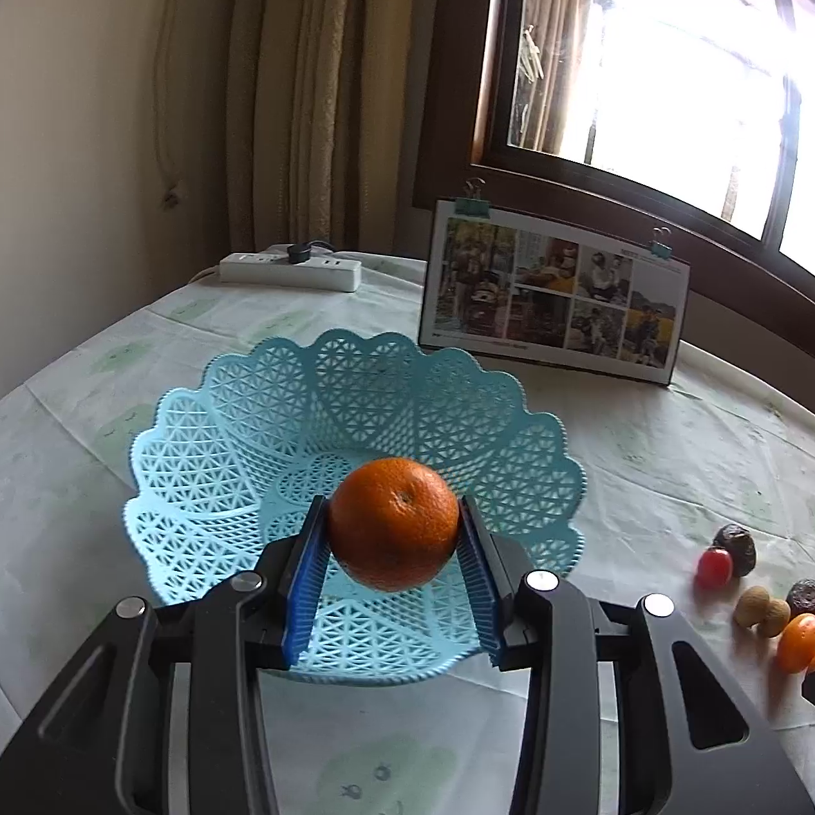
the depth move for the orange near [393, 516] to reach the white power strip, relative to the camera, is farther
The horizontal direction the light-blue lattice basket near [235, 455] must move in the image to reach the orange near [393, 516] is right.
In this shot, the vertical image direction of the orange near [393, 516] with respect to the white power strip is down.
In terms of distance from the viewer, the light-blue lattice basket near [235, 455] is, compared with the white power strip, closer.
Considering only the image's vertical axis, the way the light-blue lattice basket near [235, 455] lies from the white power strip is down.
